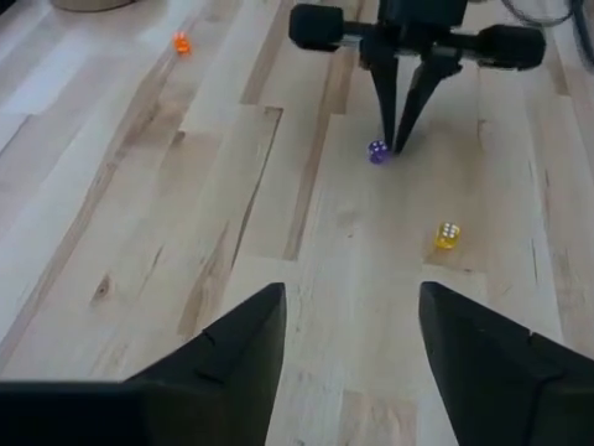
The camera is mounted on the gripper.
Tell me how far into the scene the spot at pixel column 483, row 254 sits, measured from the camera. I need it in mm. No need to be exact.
roughly 279 mm
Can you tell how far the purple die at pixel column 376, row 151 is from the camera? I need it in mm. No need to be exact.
roughly 330 mm
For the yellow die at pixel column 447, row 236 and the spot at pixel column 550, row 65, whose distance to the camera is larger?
the spot at pixel column 550, row 65
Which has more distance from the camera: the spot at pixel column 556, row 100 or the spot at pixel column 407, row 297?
the spot at pixel column 556, row 100
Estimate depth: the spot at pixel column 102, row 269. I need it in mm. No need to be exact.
roughly 288 mm
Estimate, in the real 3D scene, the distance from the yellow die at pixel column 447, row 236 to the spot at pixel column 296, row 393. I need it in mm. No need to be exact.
roughly 145 mm
